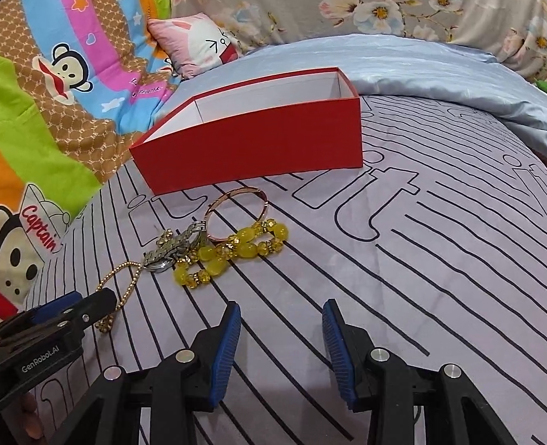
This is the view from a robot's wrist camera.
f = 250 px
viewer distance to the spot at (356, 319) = 121 mm
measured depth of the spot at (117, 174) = 368 mm
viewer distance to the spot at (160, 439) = 39 mm
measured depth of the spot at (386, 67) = 406 mm
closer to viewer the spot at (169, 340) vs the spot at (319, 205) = the spot at (169, 340)
